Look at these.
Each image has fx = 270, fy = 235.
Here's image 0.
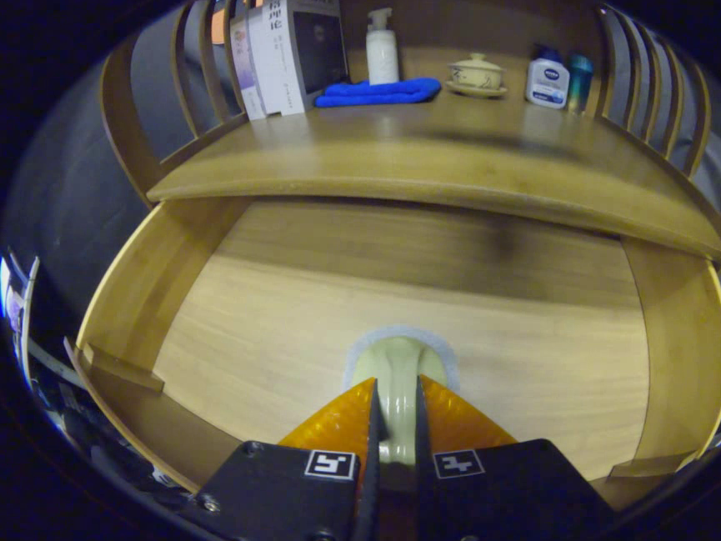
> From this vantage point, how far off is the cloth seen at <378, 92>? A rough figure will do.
0.25 metres
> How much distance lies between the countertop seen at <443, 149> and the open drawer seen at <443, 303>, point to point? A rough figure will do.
0.13 metres
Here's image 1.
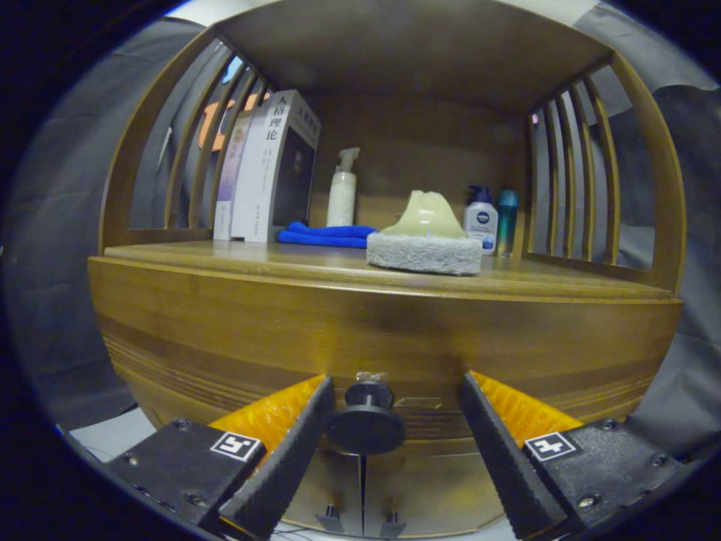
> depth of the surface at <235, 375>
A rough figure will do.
0.15 metres
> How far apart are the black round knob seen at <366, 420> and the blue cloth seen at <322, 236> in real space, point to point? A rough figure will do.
0.28 metres
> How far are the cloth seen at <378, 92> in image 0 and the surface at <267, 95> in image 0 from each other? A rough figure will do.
0.15 metres
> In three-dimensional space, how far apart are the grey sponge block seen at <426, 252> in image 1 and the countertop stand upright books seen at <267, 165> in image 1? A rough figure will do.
0.29 metres
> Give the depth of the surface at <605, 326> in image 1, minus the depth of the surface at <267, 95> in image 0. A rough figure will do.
-0.14 metres
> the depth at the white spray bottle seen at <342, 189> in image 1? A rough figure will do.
0.43 metres
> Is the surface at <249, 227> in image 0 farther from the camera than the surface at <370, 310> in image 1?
yes
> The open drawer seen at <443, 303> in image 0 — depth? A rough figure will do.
0.20 metres
